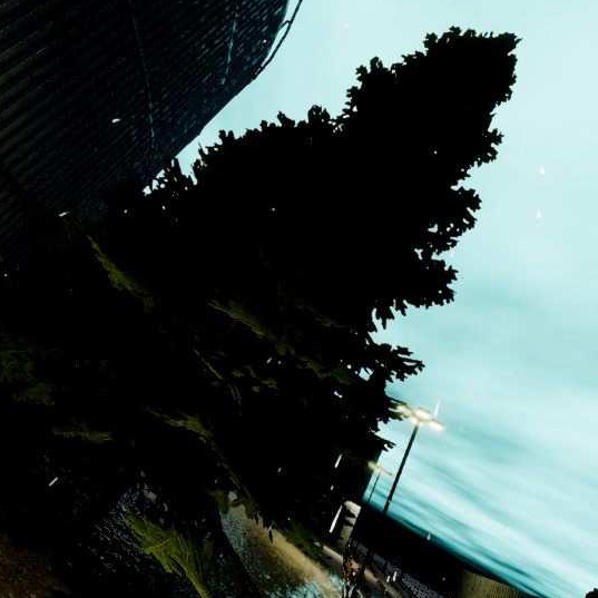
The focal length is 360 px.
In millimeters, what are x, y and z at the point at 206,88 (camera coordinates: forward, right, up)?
(8947, -2371, 5287)

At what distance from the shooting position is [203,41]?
757cm

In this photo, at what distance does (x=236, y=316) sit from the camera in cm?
487

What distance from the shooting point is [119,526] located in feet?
19.4

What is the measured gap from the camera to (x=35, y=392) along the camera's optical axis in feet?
13.3

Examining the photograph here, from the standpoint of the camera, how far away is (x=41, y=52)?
15.1 ft

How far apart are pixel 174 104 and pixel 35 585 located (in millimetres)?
8619

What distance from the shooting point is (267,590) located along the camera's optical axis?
340 inches

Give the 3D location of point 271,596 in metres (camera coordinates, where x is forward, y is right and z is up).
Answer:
(8.44, -0.71, -7.20)

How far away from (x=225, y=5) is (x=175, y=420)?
843 centimetres

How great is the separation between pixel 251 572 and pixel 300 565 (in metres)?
8.23

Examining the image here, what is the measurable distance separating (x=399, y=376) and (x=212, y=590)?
5183 mm

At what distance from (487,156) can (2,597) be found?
41.0 ft

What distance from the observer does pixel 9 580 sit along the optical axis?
130 inches

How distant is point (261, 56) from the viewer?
11453 millimetres

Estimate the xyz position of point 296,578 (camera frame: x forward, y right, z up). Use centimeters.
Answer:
(1243, -14, -991)

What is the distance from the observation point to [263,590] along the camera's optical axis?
8381 millimetres
